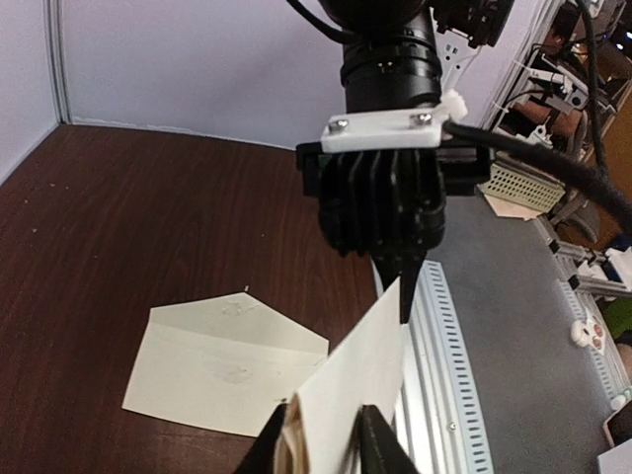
The real-world distance between pixel (411, 261) and pixel (524, 445) is approximately 15.4 inches.
Comparing pixel (146, 37) and pixel (454, 67), the smaller distance from the camera belongs to pixel (454, 67).
The camera sees pixel (68, 215) at a depth of 16.4 inches.
In camera coordinates, pixel (333, 33) has a depth of 6.8 inches.
From the lens, pixel (217, 406) is about 12.2 inches away.
